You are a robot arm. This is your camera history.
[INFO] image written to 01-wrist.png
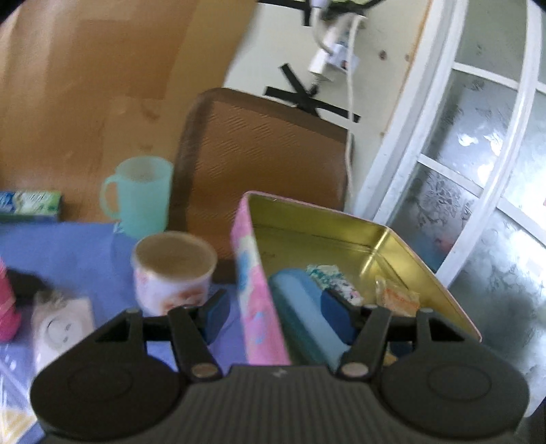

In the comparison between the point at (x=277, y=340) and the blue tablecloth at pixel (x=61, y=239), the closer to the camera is the point at (x=277, y=340).
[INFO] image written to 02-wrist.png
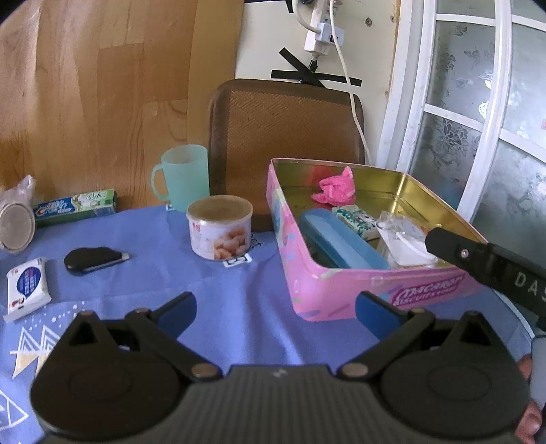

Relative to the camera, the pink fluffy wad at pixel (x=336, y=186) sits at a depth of 17.1 in.
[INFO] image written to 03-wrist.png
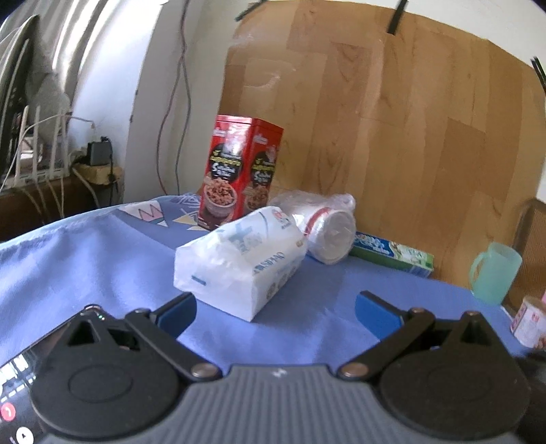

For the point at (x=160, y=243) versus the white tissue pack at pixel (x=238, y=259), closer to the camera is the white tissue pack at pixel (x=238, y=259).
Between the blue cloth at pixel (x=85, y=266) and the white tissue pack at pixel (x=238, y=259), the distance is 6.8 in.
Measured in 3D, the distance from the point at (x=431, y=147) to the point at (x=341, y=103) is 7.7 in.
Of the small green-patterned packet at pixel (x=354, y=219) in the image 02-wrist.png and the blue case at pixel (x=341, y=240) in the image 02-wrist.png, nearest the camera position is the blue case.
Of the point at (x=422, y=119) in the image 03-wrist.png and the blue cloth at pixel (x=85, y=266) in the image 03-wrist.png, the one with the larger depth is the point at (x=422, y=119) in the image 03-wrist.png.
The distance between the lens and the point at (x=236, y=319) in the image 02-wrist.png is 9.1 in.
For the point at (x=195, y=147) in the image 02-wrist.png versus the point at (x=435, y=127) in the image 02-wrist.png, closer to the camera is the point at (x=195, y=147) in the image 02-wrist.png.
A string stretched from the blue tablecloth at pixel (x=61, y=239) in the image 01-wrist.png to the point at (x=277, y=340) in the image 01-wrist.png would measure 12.1 in.
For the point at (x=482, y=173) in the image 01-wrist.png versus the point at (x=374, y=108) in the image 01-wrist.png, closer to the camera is the point at (x=482, y=173) in the image 01-wrist.png.
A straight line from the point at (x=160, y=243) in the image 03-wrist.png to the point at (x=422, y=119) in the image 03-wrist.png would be 19.6 in long.
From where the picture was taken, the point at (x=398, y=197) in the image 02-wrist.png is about 20.4 in away.
